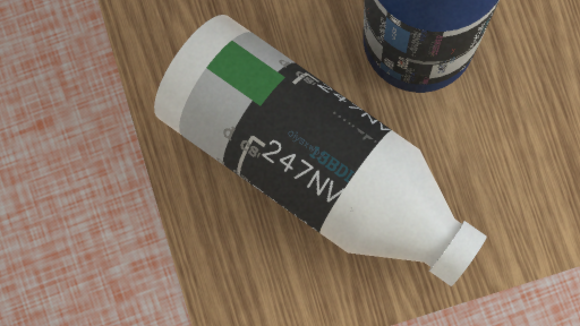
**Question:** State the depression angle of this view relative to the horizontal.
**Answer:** 78 deg

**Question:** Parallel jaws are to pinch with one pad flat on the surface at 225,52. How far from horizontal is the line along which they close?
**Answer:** 70 deg

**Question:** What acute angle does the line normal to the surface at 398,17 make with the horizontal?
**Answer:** 0 deg

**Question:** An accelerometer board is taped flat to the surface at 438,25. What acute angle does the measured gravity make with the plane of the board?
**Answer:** 0 deg

